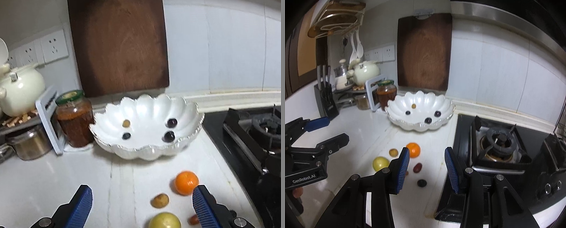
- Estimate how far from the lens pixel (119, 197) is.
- 305 millimeters
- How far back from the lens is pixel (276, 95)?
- 595 millimeters
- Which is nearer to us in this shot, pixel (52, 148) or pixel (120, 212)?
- pixel (120, 212)
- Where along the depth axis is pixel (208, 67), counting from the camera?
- 558 millimeters
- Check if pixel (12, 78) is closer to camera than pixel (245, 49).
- yes
